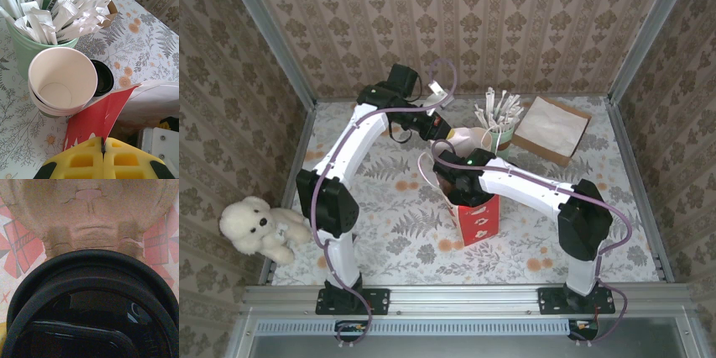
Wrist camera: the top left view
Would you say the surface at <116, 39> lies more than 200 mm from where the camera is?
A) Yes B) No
A) Yes
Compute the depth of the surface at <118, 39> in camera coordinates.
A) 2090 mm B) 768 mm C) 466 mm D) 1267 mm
C) 466 mm
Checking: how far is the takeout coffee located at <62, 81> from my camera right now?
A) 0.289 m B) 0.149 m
A) 0.289 m
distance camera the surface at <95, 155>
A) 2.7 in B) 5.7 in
A) 2.7 in
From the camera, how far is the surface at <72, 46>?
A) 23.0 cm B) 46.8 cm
A) 23.0 cm
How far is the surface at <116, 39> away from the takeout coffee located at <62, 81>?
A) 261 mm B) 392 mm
A) 261 mm
